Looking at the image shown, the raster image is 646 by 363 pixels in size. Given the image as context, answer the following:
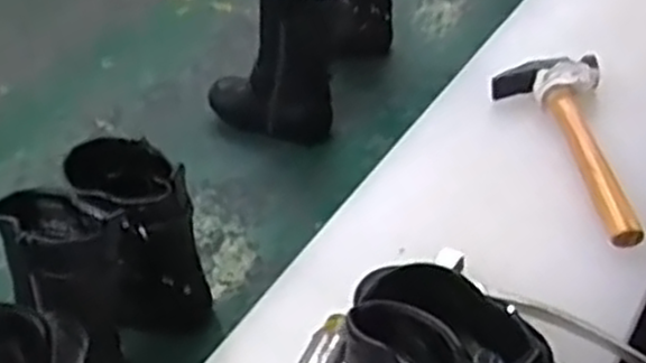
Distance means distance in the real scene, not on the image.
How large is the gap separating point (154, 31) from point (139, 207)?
1.882 feet

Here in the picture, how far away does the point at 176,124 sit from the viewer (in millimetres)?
943

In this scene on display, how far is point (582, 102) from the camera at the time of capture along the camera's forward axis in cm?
79.6

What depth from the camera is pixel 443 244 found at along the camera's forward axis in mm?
651

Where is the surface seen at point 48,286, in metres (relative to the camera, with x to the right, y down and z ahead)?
(-0.175, 0.067, 0.552)

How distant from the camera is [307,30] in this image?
81.4 cm

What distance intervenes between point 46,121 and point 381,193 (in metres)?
0.42

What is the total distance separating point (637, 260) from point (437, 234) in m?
0.14

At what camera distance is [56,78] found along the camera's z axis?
102.2 cm

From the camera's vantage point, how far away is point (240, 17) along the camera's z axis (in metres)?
1.12

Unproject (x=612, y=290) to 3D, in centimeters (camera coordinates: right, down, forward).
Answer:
(20.0, 7.5, 59.1)

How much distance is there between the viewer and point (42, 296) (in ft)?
1.82

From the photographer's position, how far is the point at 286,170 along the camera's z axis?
0.84m

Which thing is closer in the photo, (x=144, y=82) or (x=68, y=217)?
(x=68, y=217)

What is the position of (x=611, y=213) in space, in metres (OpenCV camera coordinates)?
(0.221, 0.024, 0.656)

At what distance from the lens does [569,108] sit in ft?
2.54

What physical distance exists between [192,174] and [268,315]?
0.27 metres

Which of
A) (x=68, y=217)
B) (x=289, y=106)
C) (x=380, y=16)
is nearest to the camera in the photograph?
(x=68, y=217)

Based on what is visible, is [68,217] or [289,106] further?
[289,106]

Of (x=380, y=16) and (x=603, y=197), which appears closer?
(x=603, y=197)

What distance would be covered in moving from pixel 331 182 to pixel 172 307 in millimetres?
228

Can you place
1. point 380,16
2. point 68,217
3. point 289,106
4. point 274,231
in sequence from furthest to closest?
1. point 380,16
2. point 289,106
3. point 274,231
4. point 68,217

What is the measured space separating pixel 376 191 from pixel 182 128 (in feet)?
1.00
